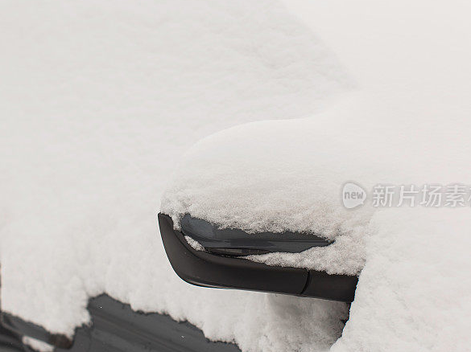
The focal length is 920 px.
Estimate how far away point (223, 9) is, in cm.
138.8
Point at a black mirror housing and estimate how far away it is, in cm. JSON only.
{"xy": [249, 272], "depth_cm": 103.9}
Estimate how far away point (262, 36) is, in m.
1.330
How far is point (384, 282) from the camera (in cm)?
104.8
